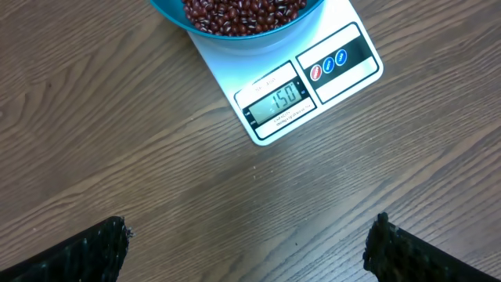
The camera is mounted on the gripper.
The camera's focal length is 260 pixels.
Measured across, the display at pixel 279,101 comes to 0.8 inches.
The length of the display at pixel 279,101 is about 2.1 inches.
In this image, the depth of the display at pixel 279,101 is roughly 10.3 inches.
